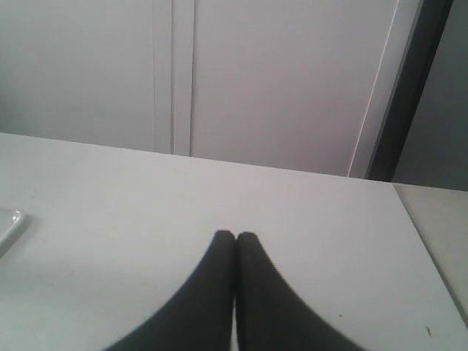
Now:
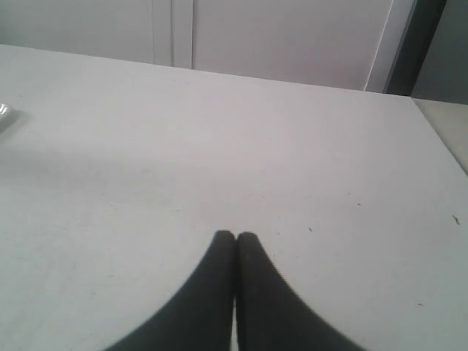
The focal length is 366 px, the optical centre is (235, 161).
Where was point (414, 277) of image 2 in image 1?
out of view
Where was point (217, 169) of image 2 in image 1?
hidden
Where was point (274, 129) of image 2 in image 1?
[265, 225]
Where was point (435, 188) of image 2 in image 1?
[412, 292]
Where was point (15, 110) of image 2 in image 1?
[27, 215]
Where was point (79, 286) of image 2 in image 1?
out of view
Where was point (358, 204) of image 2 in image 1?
[341, 313]
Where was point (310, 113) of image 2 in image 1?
[298, 204]
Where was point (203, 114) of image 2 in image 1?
[199, 210]
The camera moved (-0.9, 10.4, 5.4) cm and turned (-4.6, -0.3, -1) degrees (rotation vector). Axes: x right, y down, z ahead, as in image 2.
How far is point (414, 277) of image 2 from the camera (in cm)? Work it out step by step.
In image 1: out of view, so can't triangulate
Depth ≈ 33.0 cm
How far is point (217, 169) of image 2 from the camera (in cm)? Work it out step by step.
In image 1: hidden, so can't triangulate
Depth ≈ 44.5 cm
